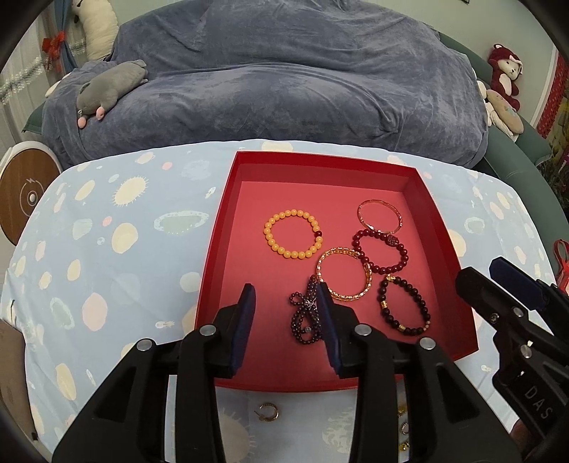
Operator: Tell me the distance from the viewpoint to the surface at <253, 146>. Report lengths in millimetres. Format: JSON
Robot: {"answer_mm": 336}
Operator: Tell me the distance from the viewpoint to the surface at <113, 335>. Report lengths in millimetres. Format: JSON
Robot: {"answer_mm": 157}
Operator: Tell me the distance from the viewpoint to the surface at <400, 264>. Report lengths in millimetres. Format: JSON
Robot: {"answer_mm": 216}
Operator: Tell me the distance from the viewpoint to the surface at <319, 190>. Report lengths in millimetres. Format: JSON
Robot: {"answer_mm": 280}
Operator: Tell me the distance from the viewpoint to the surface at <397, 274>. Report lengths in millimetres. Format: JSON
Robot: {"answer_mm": 216}
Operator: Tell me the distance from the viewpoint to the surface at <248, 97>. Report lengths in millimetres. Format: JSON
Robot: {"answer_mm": 633}
